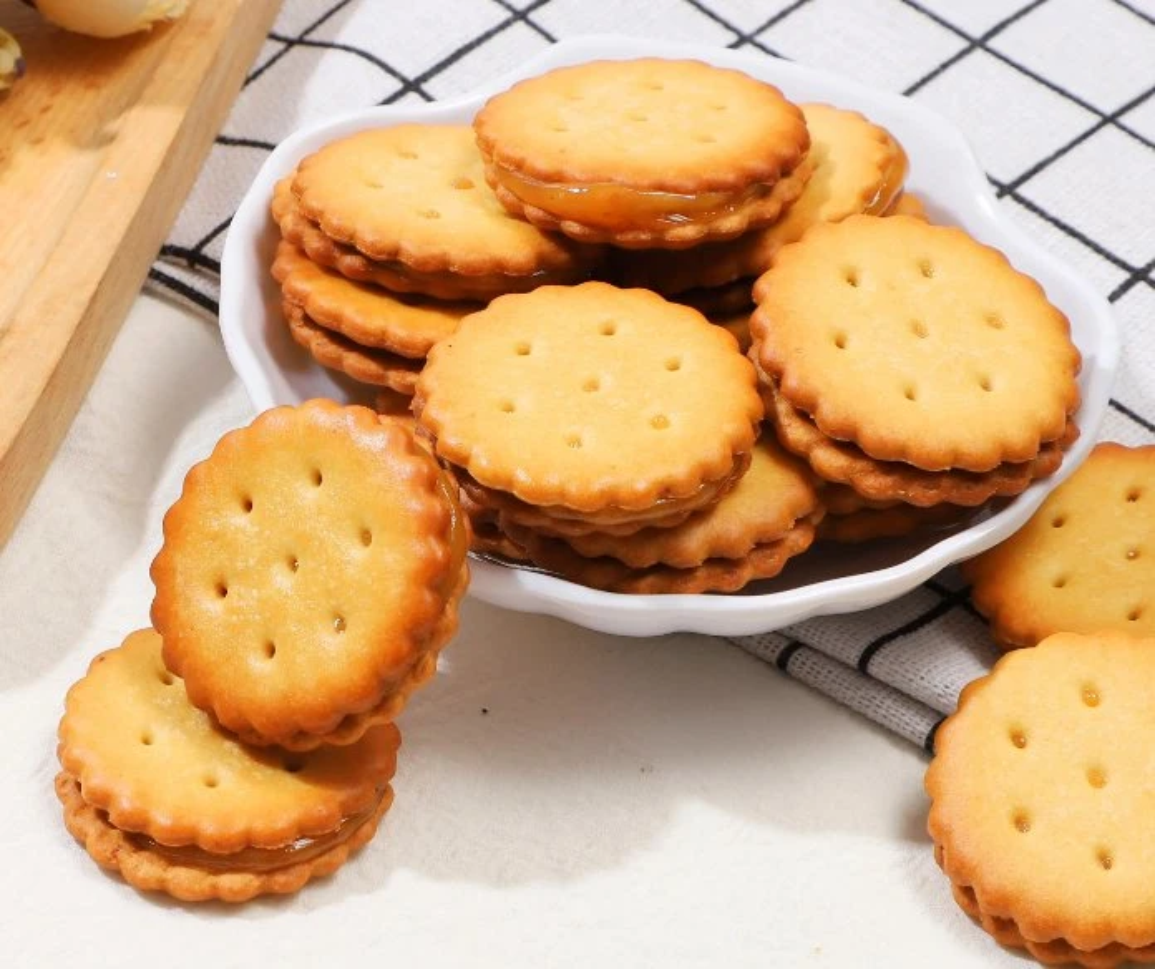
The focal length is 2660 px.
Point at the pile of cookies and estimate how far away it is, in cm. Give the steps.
Pixel: (638, 304)
Edge pixels: (279, 224), (1069, 417)
Size in pixels = √((1069 − 279)² + (417 − 224)²) = 813 px
True size ≈ 12.4 cm
Depth = focal length × true size ÷ size in pixels = 2660 × 12.4 ÷ 813 = 40.6 cm
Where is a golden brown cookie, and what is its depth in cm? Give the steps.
Pixel: (589, 399)
Edge pixels: (417, 389), (759, 409)
Size in pixels = √((759 − 417)² + (409 − 389)²) = 343 px
True size ≈ 5.1 cm
Depth = focal length × true size ÷ size in pixels = 2660 × 5.1 ÷ 343 = 39.6 cm
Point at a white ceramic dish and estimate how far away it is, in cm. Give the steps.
Pixel: (805, 574)
Edge pixels: (221, 289), (1104, 409)
Size in pixels = √((1104 − 221)² + (409 − 289)²) = 891 px
True size ≈ 14.2 cm
Depth = focal length × true size ÷ size in pixels = 2660 × 14.2 ÷ 891 = 42.4 cm
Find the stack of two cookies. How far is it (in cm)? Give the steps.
Pixel: (271, 661)
Edge pixels: (151, 885), (390, 422)
Size in pixels = √((390 − 151)² + (885 − 422)²) = 521 px
True size ≈ 7.7 cm
Depth = focal length × true size ÷ size in pixels = 2660 × 7.7 ÷ 521 = 39.3 cm
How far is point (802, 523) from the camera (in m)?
0.403
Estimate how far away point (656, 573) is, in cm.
39.5
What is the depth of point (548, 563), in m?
0.396
